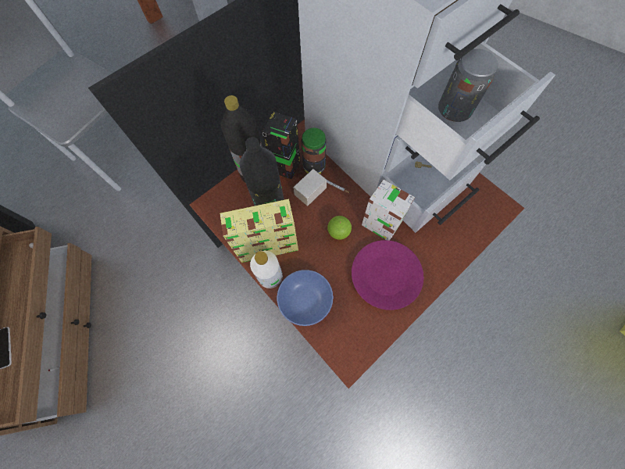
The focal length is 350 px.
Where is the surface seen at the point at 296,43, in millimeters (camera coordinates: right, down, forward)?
(-55, -654, 1193)

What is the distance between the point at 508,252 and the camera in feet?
6.052

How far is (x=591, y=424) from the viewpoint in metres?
1.547

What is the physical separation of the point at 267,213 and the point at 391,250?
0.379 metres

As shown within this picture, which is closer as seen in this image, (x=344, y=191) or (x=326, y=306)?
(x=326, y=306)

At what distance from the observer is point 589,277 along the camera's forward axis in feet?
5.869

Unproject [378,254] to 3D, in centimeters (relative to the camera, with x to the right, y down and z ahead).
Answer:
(18.5, 5.6, 97.7)

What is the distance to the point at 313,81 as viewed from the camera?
0.889 meters

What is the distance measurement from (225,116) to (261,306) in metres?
1.130

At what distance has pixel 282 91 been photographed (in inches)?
52.02

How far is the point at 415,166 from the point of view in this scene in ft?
3.524

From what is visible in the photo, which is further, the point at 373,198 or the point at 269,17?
the point at 269,17

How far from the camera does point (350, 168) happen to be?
1039 millimetres

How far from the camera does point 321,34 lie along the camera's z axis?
2.426ft

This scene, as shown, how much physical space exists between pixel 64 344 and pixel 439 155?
168.8 cm

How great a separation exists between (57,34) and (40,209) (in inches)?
36.72

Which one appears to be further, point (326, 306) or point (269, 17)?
point (269, 17)
